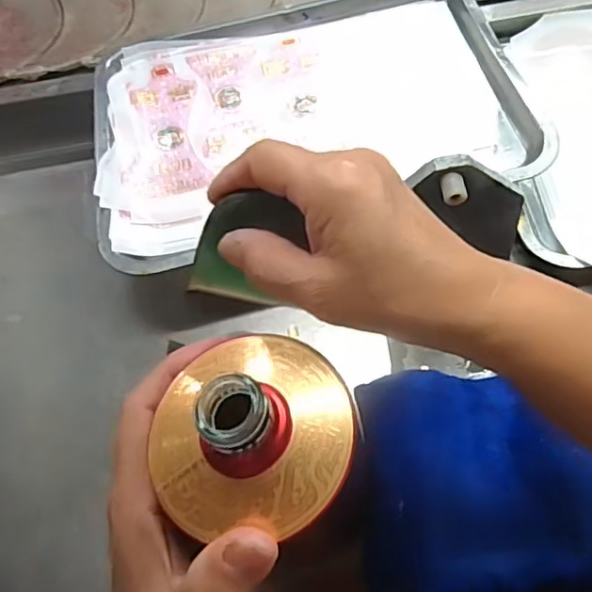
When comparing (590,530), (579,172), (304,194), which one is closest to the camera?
(304,194)

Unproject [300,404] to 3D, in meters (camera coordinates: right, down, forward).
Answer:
(0.003, 0.041, 0.229)

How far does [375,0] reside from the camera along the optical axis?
51.8 centimetres

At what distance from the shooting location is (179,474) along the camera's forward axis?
227mm

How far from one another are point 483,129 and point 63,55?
16.82 inches

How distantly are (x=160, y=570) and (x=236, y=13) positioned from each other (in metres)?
0.54

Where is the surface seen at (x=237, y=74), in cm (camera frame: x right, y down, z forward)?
(-5.1, -20.4, 50.9)

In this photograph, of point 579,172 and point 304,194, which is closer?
point 304,194

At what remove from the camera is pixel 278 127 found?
0.47m

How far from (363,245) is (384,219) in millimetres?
12

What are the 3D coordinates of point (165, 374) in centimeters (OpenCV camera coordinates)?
(-5.5, 3.2, 25.6)

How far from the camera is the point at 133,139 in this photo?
0.48 meters

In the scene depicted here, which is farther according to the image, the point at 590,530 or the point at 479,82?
the point at 479,82

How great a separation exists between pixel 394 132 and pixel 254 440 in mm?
325

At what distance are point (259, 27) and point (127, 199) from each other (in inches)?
8.71

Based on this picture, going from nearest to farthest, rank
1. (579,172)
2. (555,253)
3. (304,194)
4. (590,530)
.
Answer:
(304,194) < (590,530) < (555,253) < (579,172)

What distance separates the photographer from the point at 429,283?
213mm

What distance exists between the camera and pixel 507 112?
435 millimetres

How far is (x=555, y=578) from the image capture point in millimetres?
301

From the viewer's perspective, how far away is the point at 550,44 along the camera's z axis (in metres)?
0.51

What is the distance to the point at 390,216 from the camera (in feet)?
0.70

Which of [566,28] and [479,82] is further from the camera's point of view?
[566,28]

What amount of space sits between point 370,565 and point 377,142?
0.30 m
